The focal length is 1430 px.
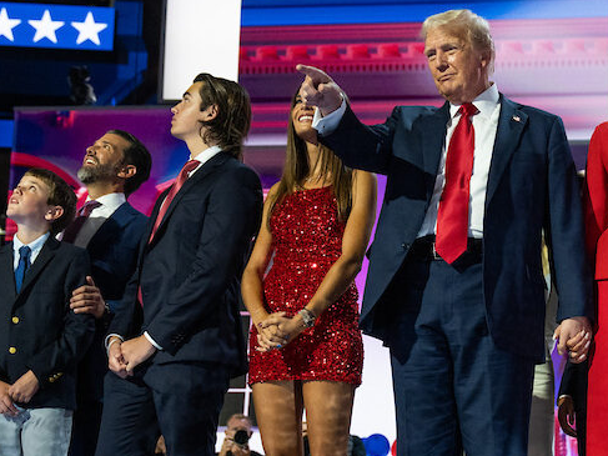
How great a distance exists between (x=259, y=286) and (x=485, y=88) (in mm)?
761

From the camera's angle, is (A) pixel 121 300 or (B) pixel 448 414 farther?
(A) pixel 121 300

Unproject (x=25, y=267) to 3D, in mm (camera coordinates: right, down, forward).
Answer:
(-791, 117, 4223)

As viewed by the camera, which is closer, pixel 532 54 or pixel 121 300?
pixel 121 300

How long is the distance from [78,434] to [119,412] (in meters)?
0.51

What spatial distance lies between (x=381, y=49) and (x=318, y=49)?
1.06ft

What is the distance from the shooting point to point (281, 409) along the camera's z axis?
352cm

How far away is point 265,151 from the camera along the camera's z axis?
7410 mm

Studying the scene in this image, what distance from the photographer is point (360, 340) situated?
3563mm

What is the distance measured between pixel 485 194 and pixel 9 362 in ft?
4.99

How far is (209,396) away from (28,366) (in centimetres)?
64

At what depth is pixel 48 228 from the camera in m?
4.32

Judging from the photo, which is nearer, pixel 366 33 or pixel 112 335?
pixel 112 335

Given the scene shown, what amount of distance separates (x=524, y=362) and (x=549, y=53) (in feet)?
13.3

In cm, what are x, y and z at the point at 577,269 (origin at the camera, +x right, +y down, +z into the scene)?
(63, 9, 325)

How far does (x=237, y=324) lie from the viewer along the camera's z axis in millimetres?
3753

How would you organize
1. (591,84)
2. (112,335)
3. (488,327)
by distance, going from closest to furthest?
(488,327) → (112,335) → (591,84)

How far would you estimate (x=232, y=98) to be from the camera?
13.1 feet

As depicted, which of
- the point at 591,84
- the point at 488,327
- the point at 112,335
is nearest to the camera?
the point at 488,327

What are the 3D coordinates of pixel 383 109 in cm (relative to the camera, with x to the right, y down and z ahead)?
(42, -61, 747)

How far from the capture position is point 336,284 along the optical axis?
351 cm

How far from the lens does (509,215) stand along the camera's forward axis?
10.8ft

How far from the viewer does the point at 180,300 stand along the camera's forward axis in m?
3.67
